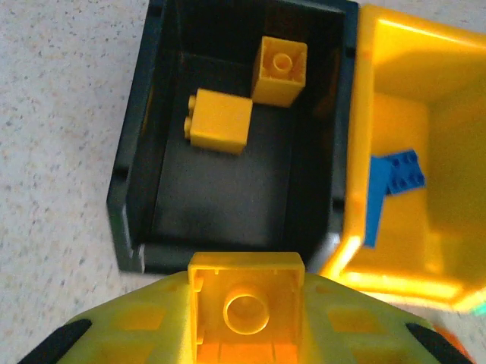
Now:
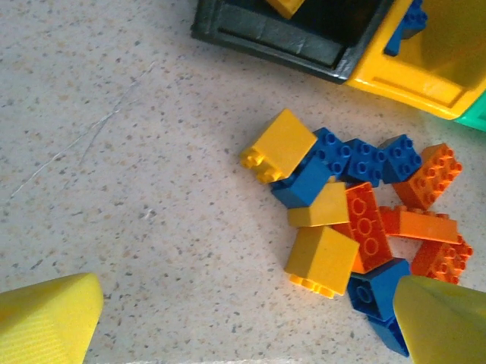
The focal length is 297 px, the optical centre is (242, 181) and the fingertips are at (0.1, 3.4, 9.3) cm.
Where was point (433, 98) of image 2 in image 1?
[427, 297]
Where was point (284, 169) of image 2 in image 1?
out of view
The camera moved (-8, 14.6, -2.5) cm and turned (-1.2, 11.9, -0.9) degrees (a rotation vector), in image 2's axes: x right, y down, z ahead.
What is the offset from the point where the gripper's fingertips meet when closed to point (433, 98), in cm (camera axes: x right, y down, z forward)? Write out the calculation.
In image 1: (427, 297)
Lens distortion: small
Without the rotation = (427, 297) rotated by (1.2, -11.9, 0.9) degrees = (348, 281)
Shift in y = 281 - 98 = 183 px
Pixels from centre = 281 - 181 = 100 px
Depth = (focal length * move down - pixels from centre * move ahead) / shift = (297 * 14.6 - 100 * (-2.5)) / 183 = (4336.2 - (-250)) / 183 = 4586.2 / 183 = 25.1 cm
Right of the camera ~ 16.4 cm
Down from the camera ~ -7.1 cm
From the fingertips = (right, down, depth) - fingertips = (16.4, -7.1, 25.1) - (0.1, 3.4, 9.3) = (16.3, -10.5, 15.8) cm
Between the fingers? no
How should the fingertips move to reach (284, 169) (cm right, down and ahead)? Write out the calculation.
In image 1: out of view, so can't triangulate
Estimated depth ~ 19.5 cm
Right of the camera = (x - centre x) * depth / focal length = (284 - 242) * 19.5 / 297 = 2.8 cm
Down from the camera = (y - centre y) * depth / focal length = (169 - 181) * 19.5 / 297 = -0.8 cm
From the fingertips = (right, down, depth) - fingertips = (2.8, -0.8, 19.5) - (0.1, 3.4, 9.3) = (2.7, -4.2, 10.2) cm
Between the fingers? no
